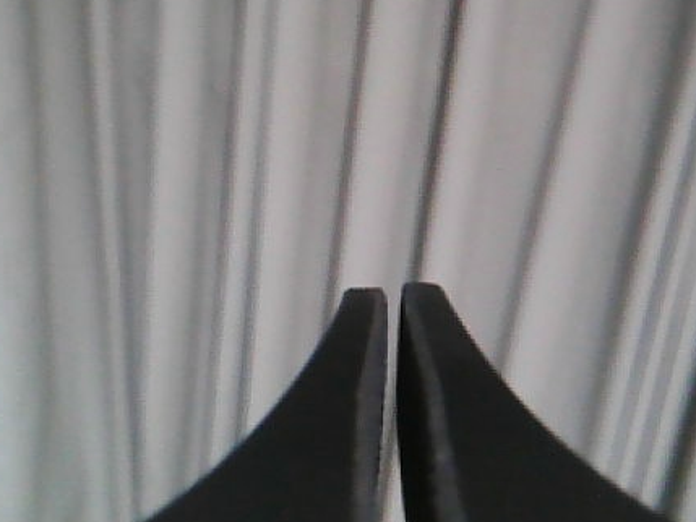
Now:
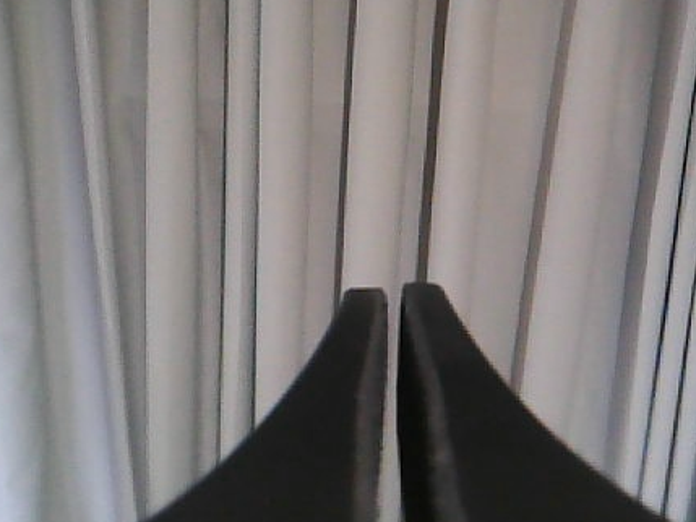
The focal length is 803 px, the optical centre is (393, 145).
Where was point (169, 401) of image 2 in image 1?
[162, 347]
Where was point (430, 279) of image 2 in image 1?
[425, 253]
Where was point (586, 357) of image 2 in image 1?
[569, 337]
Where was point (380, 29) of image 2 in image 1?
[396, 5]
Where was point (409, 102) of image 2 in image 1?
[419, 79]
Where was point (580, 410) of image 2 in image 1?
[558, 386]
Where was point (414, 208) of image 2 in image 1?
[415, 181]
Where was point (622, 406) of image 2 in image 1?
[599, 386]
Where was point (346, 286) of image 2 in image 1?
[342, 252]
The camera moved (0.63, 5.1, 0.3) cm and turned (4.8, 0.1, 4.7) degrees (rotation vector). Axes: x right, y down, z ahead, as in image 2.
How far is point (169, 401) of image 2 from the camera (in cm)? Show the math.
Match in image 1: (162, 347)
Lens distortion: small
Without the rotation = (162, 347) rotated by (-4.8, -0.1, -4.7) degrees = (175, 439)
Shift in y = 439 − 401 = 38 px
Pixels from centre = 439 − 145 = 294 px
Depth = (focal length × move down − pixels from centre × move ahead) / shift = (803 × 5.1 − 294 × 0.3) / 38 = (4095.3 − 88.2) / 38 = 4007.1 / 38 = 105.5 cm
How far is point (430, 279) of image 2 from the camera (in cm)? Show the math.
Match in image 1: (425, 253)
Lens distortion: small
Without the rotation = (425, 253) rotated by (-4.8, -0.1, -4.7) degrees = (436, 319)
Shift in y = 319 − 279 = 40 px
Pixels from centre = 319 − 145 = 174 px
Depth = (focal length × move down − pixels from centre × move ahead) / shift = (803 × 5.1 − 174 × 0.3) / 40 = (4095.3 − 52.2) / 40 = 4043.1 / 40 = 101.1 cm
